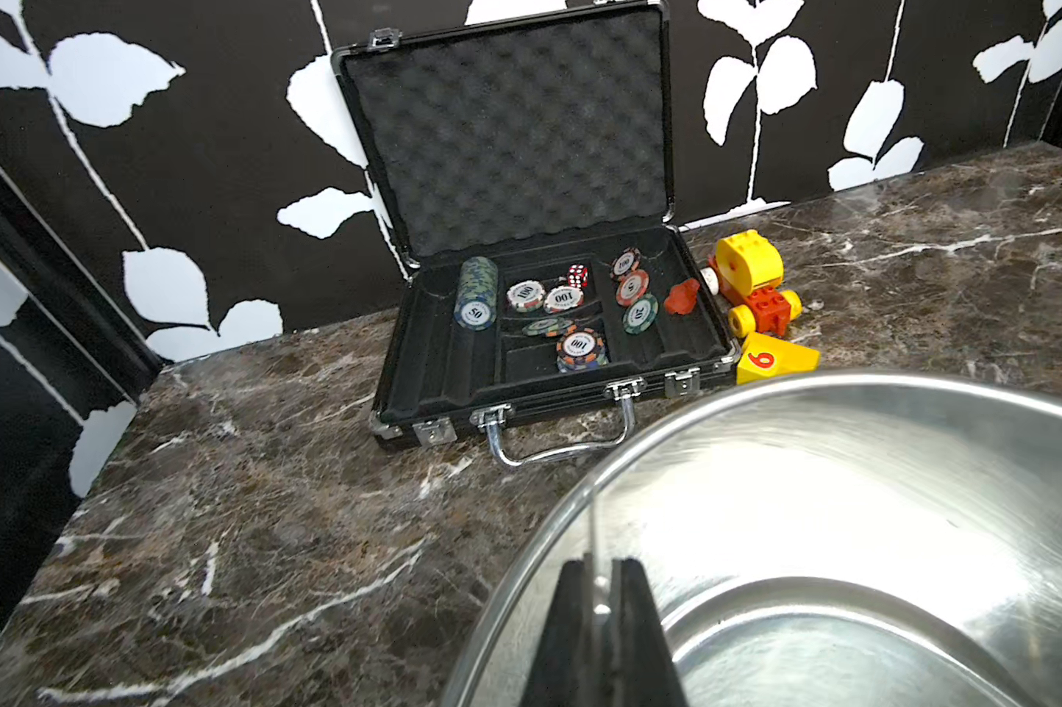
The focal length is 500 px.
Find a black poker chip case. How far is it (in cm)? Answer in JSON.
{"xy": [510, 119], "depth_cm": 47.8}
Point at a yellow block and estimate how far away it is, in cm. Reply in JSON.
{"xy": [771, 358], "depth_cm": 39.3}
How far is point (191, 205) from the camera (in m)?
0.481
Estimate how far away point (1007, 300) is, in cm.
44.9
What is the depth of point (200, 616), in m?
0.319
